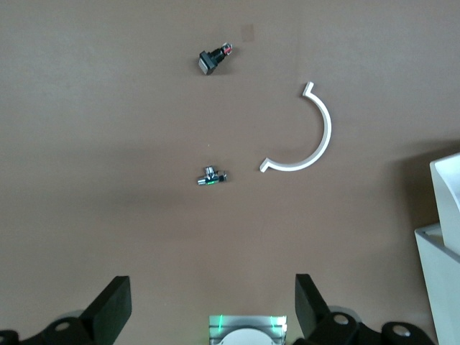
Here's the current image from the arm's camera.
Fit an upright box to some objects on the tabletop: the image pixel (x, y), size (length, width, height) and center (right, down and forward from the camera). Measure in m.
metal T-shaped connector: [212, 177], [0.056, 0.038, 0.016], [-0.037, 0.005, 0.579] m

